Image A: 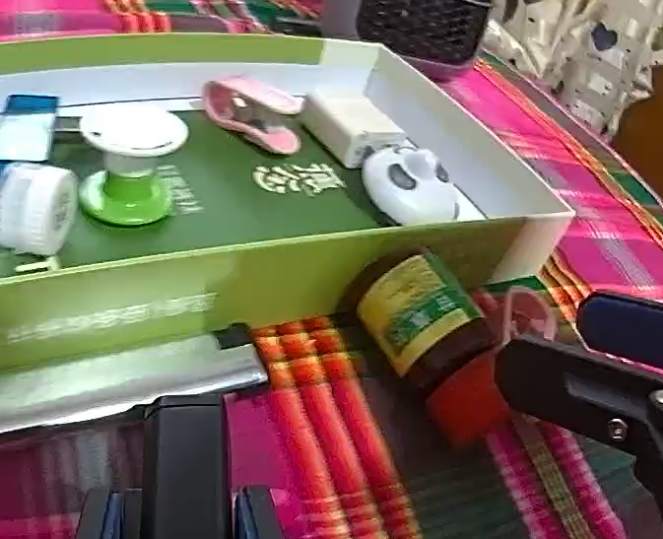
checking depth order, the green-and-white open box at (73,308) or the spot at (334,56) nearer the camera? Looks like the green-and-white open box at (73,308).
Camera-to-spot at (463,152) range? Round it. The camera is 0.28 meters from the spot at (463,152).
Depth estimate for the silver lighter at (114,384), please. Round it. 0.14 meters, roughly.
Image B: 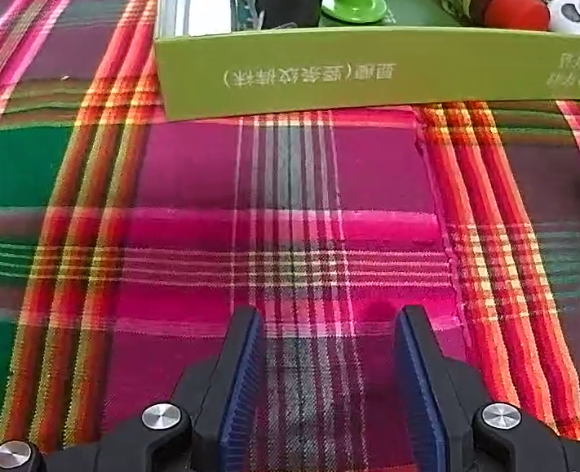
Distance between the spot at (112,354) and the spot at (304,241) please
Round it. They're about 0.06 meters apart.
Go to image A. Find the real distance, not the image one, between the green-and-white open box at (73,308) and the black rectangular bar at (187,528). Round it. I'd say 0.06 meters.
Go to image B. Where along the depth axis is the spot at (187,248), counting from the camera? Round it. Roughly 0.15 meters from the viewpoint.
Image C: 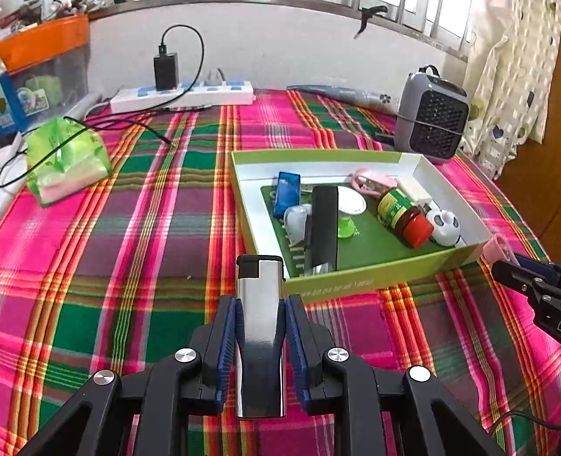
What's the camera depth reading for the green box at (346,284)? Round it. The depth is 0.17 meters.
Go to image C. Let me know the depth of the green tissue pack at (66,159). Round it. 0.20 meters or so.
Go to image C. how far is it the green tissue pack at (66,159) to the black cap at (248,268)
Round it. Around 0.23 meters, point to point.
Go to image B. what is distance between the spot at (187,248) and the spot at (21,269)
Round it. Around 0.05 meters.
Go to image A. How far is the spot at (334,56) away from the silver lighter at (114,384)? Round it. My estimate is 0.22 meters.
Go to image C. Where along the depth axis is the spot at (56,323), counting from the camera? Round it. Its depth is about 0.14 meters.
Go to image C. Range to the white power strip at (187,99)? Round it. 0.40 meters.
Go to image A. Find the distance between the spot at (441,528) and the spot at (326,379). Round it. That's roughly 0.05 meters.
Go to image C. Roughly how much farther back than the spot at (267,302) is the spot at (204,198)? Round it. 0.13 meters farther.
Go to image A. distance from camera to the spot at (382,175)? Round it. It's about 0.24 meters away.
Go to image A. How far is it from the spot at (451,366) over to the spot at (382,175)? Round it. Approximately 0.10 meters.
